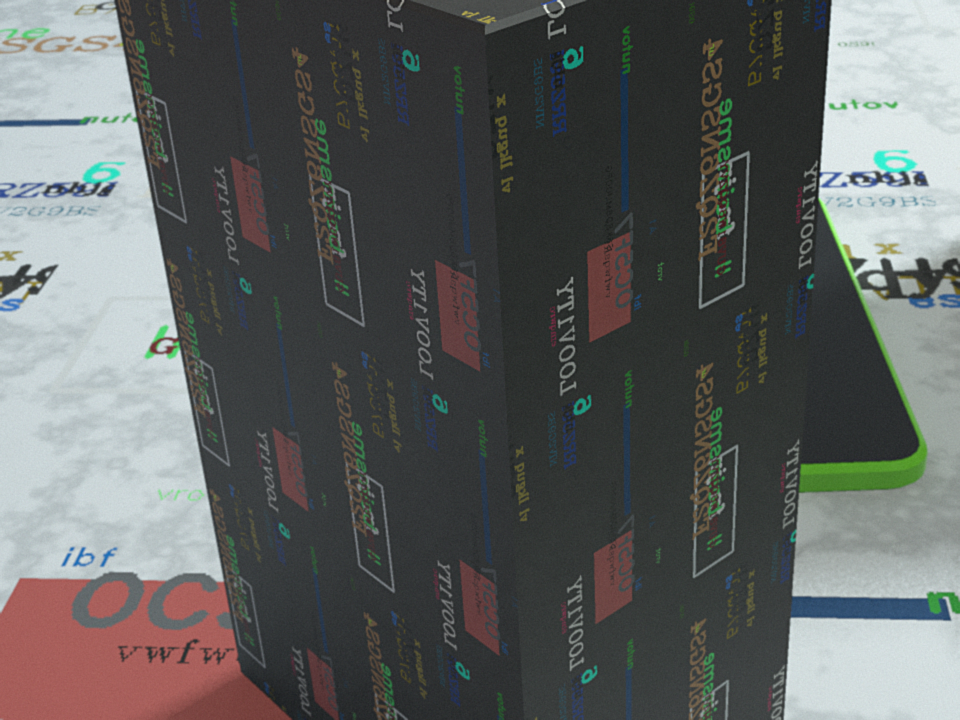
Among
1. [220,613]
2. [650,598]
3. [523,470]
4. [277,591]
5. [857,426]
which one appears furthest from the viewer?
[857,426]

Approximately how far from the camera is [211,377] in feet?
0.88

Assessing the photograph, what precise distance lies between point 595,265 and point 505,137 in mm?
27

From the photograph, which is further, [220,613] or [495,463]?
[220,613]

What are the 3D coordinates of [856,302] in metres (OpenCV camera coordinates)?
(0.106, -0.016, 0.420)

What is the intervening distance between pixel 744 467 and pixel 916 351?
7.45 inches

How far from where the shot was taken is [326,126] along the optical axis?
204 mm

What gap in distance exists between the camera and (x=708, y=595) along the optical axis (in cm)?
24.7

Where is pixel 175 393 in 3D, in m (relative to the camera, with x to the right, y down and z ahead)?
(-0.085, 0.009, 0.415)

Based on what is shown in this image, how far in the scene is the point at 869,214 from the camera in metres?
0.48

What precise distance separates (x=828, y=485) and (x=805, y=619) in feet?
0.15

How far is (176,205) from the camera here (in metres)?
0.25

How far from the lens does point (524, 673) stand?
22.1 cm

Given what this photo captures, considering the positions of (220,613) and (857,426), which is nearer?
(220,613)

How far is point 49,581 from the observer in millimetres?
347

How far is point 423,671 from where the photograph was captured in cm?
24.6

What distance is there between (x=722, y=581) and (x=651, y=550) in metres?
0.02

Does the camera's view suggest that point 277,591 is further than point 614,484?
Yes

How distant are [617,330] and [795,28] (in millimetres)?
49

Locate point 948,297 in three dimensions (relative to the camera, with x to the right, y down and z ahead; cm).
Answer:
(13.7, -1.8, 43.6)

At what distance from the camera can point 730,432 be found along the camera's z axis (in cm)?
23.4

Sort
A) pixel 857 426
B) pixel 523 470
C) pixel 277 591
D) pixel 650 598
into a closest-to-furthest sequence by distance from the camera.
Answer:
1. pixel 523 470
2. pixel 650 598
3. pixel 277 591
4. pixel 857 426

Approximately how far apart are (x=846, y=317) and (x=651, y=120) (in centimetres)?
23.4
